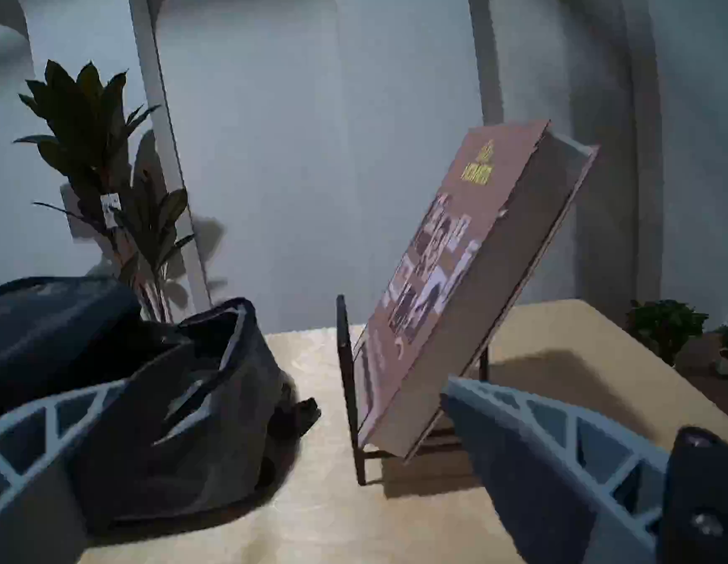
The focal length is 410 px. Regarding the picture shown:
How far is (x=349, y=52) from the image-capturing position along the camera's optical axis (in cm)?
145.3

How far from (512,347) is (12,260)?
92.31 inches

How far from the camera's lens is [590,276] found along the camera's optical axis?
6.458ft

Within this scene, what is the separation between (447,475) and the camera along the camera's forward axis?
35.9 cm

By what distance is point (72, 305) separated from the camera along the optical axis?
41.7 centimetres

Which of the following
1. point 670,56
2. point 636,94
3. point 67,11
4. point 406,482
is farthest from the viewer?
point 636,94

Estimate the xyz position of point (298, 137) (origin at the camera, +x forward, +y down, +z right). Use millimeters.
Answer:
(1711, -623, -274)

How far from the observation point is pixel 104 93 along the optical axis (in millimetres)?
1209

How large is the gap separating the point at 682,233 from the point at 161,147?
2273 mm

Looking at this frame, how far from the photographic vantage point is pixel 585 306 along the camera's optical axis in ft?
2.115

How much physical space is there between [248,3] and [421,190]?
1.072 m

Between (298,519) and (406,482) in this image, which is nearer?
(298,519)

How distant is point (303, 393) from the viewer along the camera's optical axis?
50.9 centimetres

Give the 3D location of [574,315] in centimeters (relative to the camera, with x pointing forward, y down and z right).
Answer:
(61.9, 5.2, 31.6)

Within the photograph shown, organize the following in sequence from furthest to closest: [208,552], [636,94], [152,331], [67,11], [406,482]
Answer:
[636,94] > [67,11] > [152,331] > [406,482] > [208,552]

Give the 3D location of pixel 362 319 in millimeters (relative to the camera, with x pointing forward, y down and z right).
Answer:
(1966, 184, 1)

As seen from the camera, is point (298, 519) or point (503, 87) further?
point (503, 87)

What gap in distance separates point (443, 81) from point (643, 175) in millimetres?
1038

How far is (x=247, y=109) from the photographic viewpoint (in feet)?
5.455

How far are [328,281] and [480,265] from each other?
1.646m

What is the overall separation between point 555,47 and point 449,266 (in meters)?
1.849

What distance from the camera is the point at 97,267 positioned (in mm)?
1648
